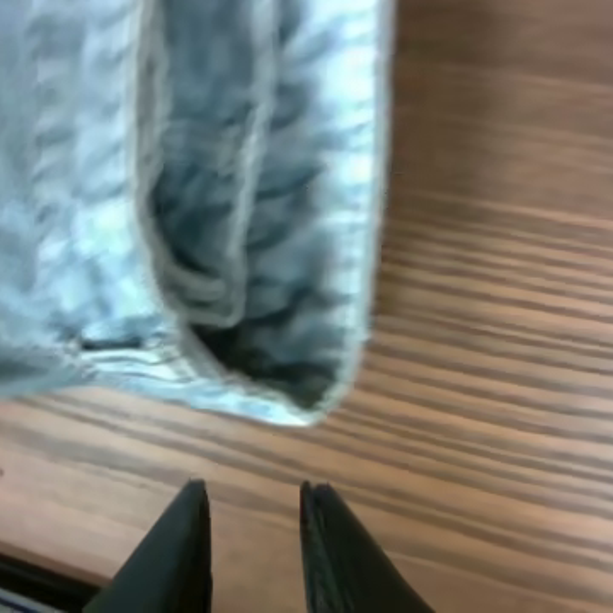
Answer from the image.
end effector line-up move for the shorts located at (237, 222) (centimeters; count left and up as positive)	(1.0, 2.1)
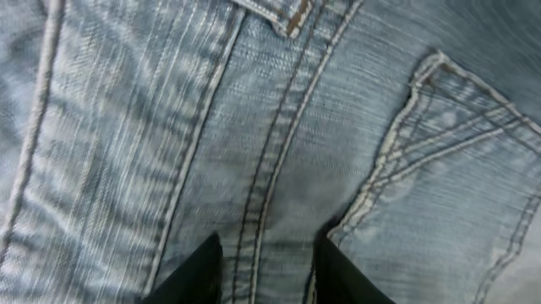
end effector line-up move for the stitched pocket located at (456, 170) (centimeters; positive means left and up)	(-8.5, 1.0)
